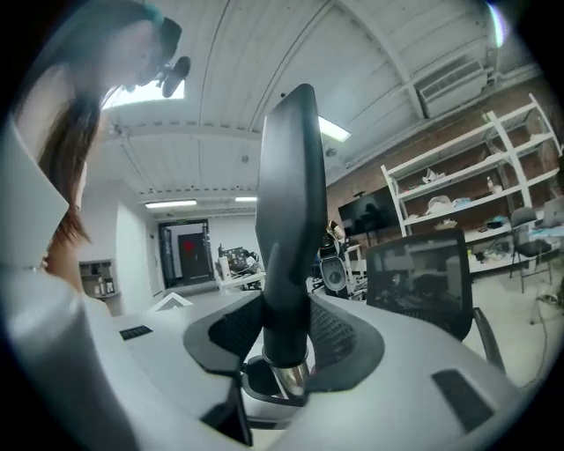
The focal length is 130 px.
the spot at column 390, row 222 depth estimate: 2.12 metres
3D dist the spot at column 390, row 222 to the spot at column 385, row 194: 0.54 metres
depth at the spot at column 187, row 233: 4.75 metres
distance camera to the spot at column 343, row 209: 3.01 metres
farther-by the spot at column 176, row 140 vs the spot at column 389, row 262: 1.04 metres
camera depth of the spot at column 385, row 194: 2.13 metres
